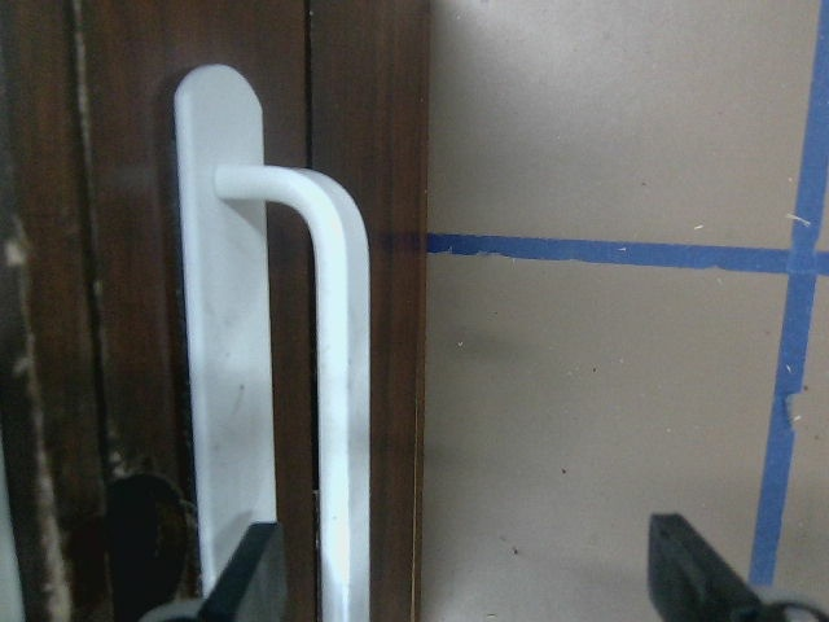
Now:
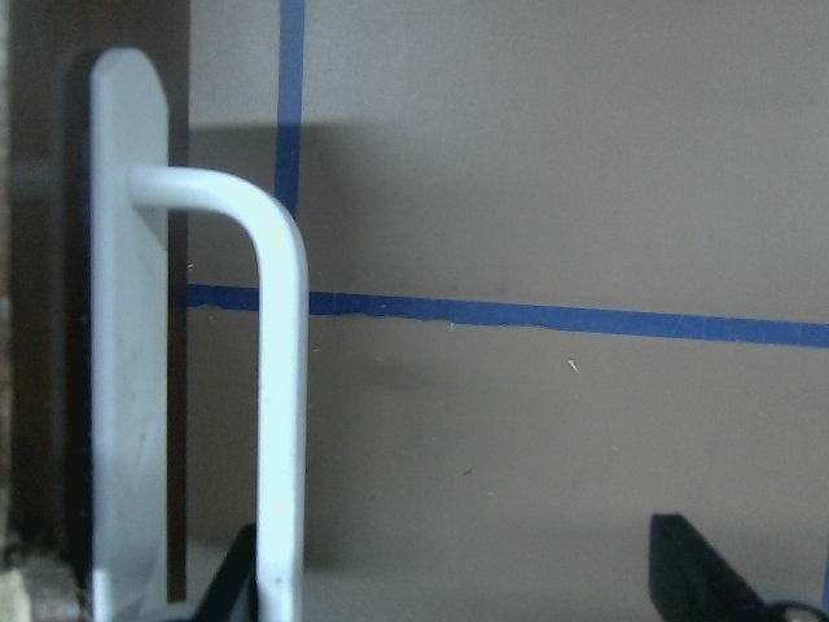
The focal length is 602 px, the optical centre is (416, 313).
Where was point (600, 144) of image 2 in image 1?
out of view
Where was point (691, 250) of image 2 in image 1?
out of view
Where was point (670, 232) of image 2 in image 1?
out of view
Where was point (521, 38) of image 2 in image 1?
out of view
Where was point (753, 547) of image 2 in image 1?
out of view
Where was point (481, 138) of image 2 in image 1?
out of view
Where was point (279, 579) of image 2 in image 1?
moved
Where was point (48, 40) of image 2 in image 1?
moved
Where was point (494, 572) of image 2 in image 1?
out of view
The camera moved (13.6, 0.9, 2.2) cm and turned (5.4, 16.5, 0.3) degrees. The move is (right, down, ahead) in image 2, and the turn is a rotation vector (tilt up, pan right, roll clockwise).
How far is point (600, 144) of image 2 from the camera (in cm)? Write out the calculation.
Match in image 1: out of view, so can't triangulate
Depth by eye ≈ 24.1 cm
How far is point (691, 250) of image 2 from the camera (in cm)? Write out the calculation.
Match in image 1: out of view, so can't triangulate
Depth by eye ≈ 24.2 cm
